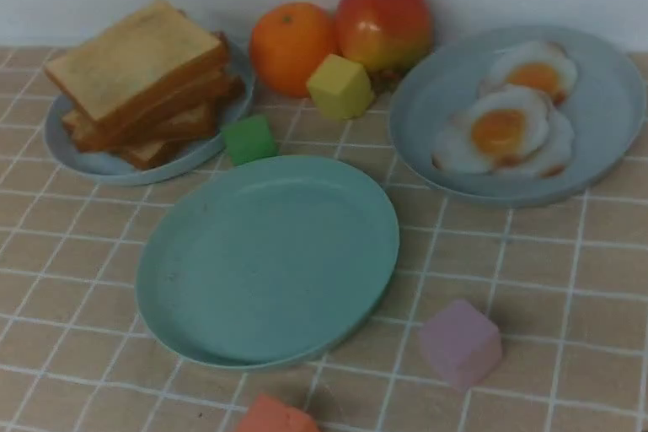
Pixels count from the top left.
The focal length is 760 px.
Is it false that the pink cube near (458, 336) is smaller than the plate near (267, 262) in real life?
no
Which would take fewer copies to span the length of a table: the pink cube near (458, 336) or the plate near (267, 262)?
the plate
